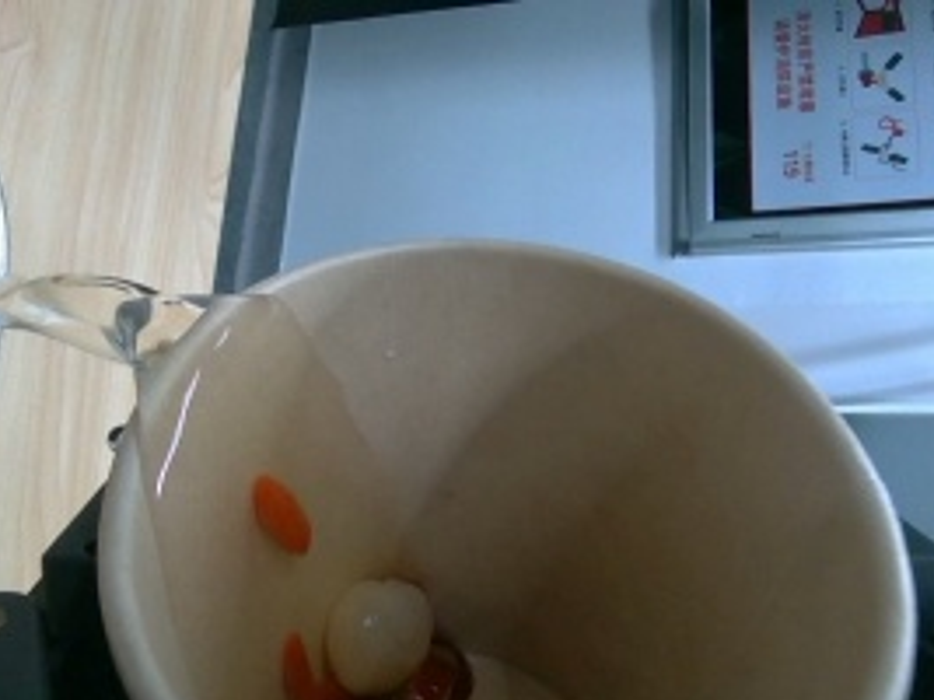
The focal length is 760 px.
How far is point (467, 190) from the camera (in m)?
1.603
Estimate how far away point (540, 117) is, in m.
1.576
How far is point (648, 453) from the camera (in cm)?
10.1
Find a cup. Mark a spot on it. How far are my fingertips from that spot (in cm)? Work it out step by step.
Where the fingertips would meet: at (453, 477), depth ≈ 11.2 cm
Cup: at (550, 446), depth ≈ 11.6 cm
Forward = object depth − fingertip depth = 11.6 − 11.2 = 0.4 cm
Right of the fingertips ≈ 1.5 cm
Down from the fingertips ≈ -0.4 cm
Distance = √(forward² + right² + down²) = √(0.4² + 1.5² + (-0.4)²) = 1.6 cm
